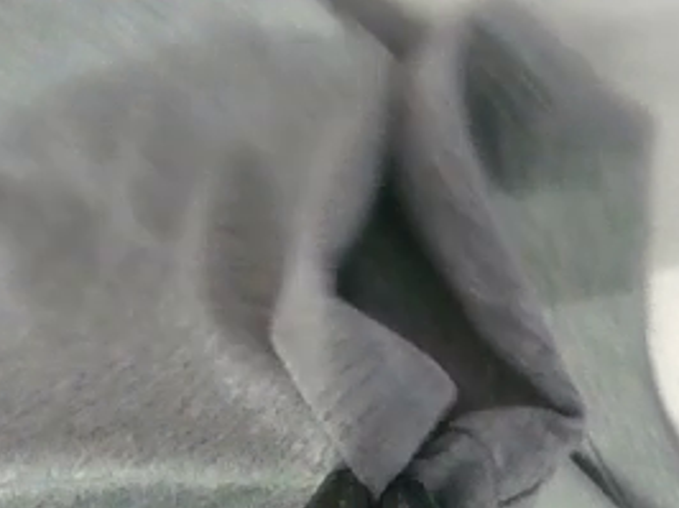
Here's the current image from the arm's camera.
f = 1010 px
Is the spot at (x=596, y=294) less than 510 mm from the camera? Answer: Yes
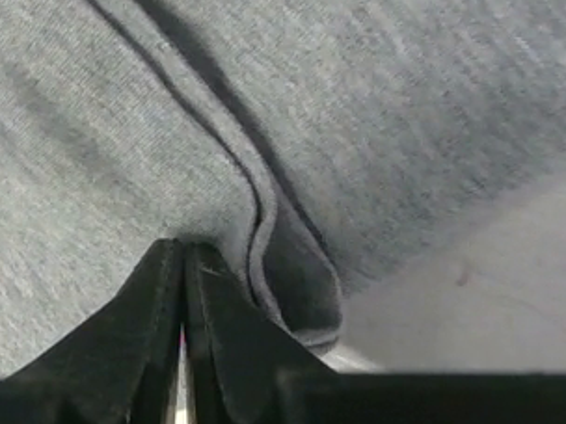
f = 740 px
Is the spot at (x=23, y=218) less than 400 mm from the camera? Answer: Yes
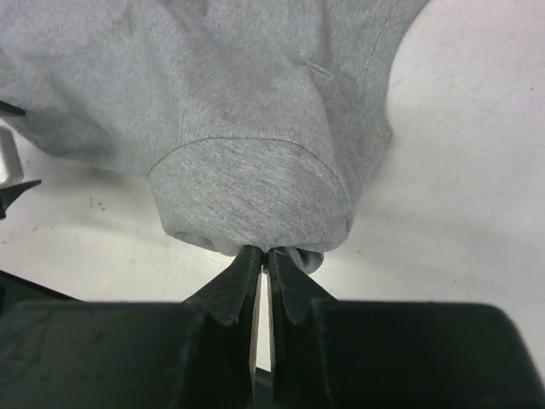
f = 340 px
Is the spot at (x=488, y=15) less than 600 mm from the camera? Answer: Yes
